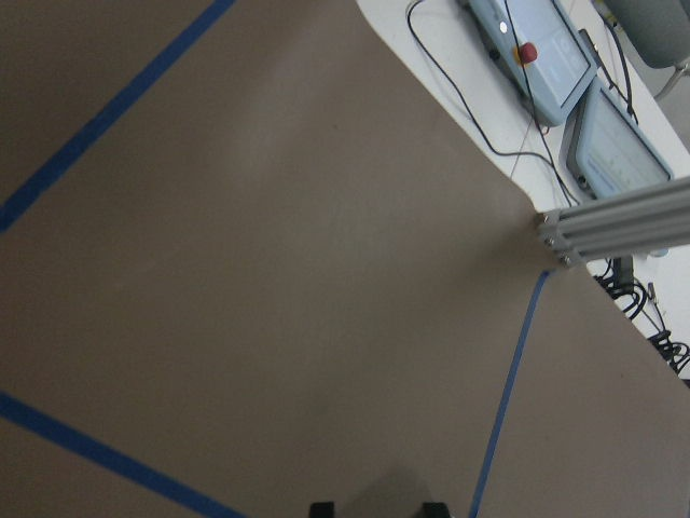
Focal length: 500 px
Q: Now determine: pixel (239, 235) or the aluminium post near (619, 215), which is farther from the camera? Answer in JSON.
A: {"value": "aluminium post near (619, 215)"}
